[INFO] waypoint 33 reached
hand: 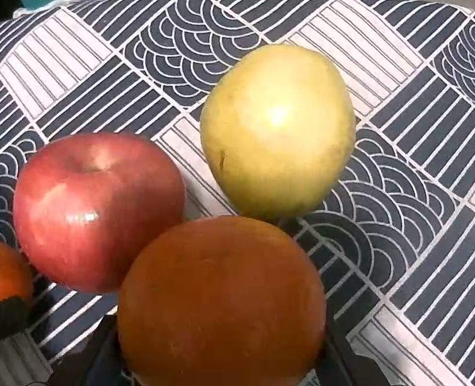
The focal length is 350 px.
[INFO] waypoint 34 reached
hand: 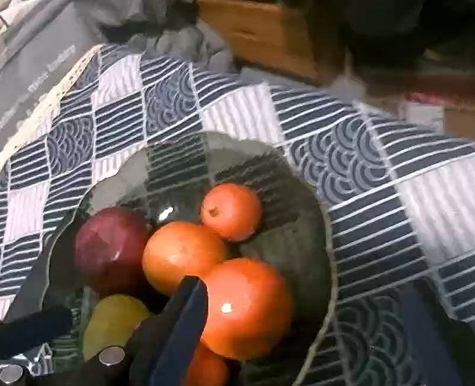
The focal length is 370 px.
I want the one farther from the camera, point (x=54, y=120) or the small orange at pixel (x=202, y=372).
point (x=54, y=120)

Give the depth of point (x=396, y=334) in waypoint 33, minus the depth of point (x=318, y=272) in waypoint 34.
-9.9 centimeters

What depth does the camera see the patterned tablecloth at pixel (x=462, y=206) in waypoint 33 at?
about 16.5 centimeters

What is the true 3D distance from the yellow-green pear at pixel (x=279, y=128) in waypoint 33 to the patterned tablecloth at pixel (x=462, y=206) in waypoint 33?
about 11.5 centimeters

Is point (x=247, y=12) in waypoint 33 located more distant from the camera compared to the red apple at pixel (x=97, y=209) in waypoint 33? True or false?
true

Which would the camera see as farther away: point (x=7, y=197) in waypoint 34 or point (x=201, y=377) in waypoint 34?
point (x=7, y=197) in waypoint 34

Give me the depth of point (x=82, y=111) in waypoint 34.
about 43.5 centimeters

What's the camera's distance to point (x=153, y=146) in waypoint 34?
about 35.8 centimeters

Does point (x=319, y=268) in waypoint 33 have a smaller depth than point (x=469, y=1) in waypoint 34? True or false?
true

